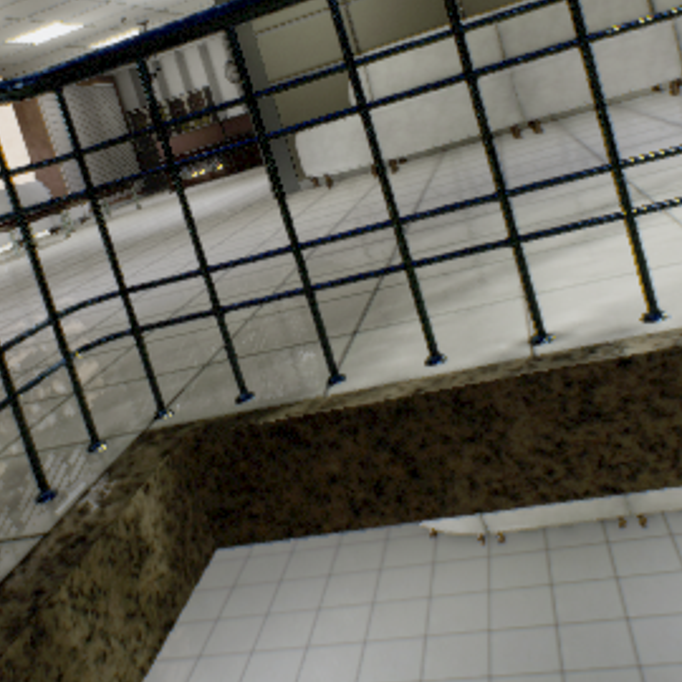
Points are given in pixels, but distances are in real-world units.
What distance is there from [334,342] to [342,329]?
12 cm

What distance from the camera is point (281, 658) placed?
7.14m

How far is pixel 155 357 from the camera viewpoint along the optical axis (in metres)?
2.91

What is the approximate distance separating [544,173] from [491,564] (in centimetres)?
422

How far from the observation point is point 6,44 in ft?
39.7

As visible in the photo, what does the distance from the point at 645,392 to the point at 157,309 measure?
101 inches

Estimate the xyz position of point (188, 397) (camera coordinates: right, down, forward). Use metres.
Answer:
(-0.45, 0.15, 2.32)

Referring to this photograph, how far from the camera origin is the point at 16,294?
636 cm

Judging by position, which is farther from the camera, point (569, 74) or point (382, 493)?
point (569, 74)

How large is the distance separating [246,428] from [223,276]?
2342 mm

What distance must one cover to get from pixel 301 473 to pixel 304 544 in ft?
23.0

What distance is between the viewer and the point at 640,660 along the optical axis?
6169mm

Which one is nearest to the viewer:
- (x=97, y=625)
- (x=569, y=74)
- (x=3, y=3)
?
(x=97, y=625)

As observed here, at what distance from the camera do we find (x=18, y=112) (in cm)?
1546

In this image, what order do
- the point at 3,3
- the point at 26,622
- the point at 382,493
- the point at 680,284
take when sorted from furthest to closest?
the point at 3,3
the point at 680,284
the point at 382,493
the point at 26,622

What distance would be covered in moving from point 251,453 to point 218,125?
1550 cm

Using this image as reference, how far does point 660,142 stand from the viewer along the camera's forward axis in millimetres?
4370

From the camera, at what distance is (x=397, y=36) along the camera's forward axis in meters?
7.33

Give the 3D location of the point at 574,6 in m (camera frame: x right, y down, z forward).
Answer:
(0.50, -0.73, 1.72)

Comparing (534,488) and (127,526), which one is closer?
(127,526)

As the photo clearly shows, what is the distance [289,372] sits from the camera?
7.52 ft

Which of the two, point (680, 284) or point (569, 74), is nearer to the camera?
point (680, 284)

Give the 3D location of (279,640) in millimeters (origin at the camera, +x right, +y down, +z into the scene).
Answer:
(-583, 2490, 7367)
